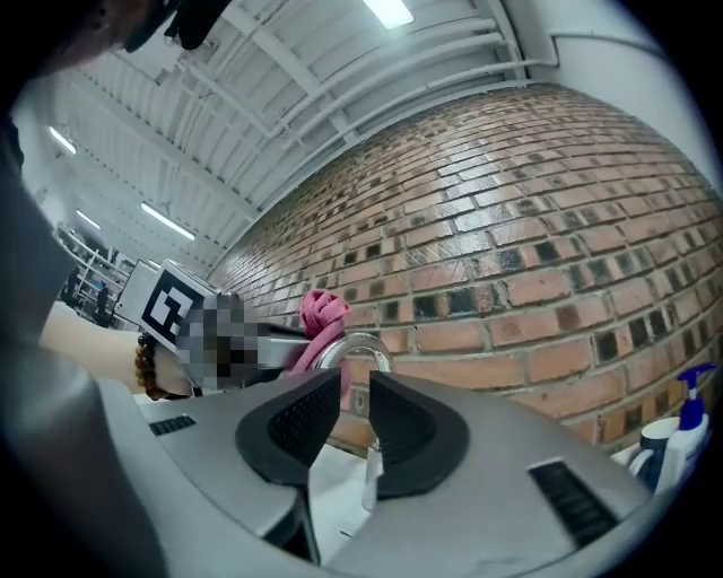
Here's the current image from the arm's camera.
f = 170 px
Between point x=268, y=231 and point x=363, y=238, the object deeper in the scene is point x=268, y=231.
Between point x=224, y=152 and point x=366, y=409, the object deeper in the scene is point x=224, y=152.
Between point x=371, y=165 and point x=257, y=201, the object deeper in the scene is point x=257, y=201.
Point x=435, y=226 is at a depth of 38.0 centimetres.
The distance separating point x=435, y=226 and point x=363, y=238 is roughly 21.6 centimetres.
